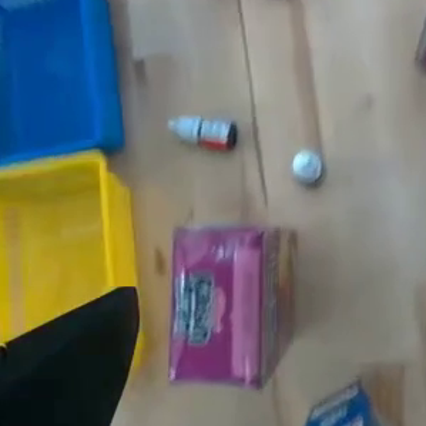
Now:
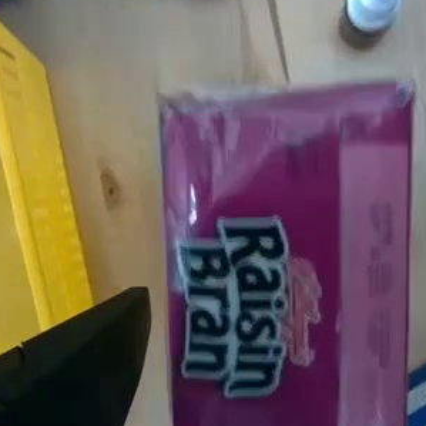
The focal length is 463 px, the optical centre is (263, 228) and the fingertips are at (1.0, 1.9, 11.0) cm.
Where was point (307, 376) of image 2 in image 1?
[219, 337]
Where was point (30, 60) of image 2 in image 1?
[123, 188]
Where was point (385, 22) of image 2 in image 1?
[311, 179]
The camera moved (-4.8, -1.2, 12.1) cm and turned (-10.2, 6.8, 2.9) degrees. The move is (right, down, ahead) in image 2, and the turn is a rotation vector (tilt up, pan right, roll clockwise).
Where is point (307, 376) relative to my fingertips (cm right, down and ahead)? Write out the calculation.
Same point in image 1: (219, 337)
Lens distortion: small
With the camera's turn undone = (219, 337) rotated by (10.2, -6.8, -2.9) degrees = (168, 257)
Parallax in x = 168 - 307 = -139 px
Pixels from centre = 168 - 263 = -95 px
Depth = (focal length * move right - pixels from centre * move ahead) / parallax = (463 * (-4.8) - (-95) * 12.1) / (-139) = (-2222.4 - (-1149.5)) / (-139) = -1072.9 / (-139) = 7.7 cm
Right of the camera = (x - centre x) * depth / focal length = (307 - 263) * 7.7 / 463 = 0.7 cm
Down from the camera = (y - centre y) * depth / focal length = (376 - 228) * 7.7 / 463 = 2.5 cm
From the fingertips = (right, down, depth) - fingertips = (0.7, 2.5, 7.7) - (1.0, 1.9, 11.0) = (-0.3, 0.6, -3.3) cm
Between the fingers? maybe
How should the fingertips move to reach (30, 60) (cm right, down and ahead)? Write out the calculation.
Same point in image 1: (123, 188)
Lens distortion: small
With the camera's turn undone = (123, 188) rotated by (10.2, -6.8, -2.9) degrees = (51, 108)
Parallax in y = 108 - 60 = 48 px
Pixels from centre = 108 - 228 = -120 px
Depth = (focal length * move down - pixels from centre * move ahead) / parallax = (463 * (-1.2) - (-120) * 12.1) / 48 = (-555.6 - (-1452)) / 48 = 896.4 / 48 = 18.7 cm
Right of the camera = (x - centre x) * depth / focal length = (30 - 263) * 18.7 / 463 = -9.4 cm
Down from the camera = (y - centre y) * depth / focal length = (60 - 228) * 18.7 / 463 = -6.8 cm
From the fingertips = (right, down, depth) - fingertips = (-9.4, -6.8, 18.7) - (1.0, 1.9, 11.0) = (-10.4, -8.7, 7.7) cm
Between the fingers? no
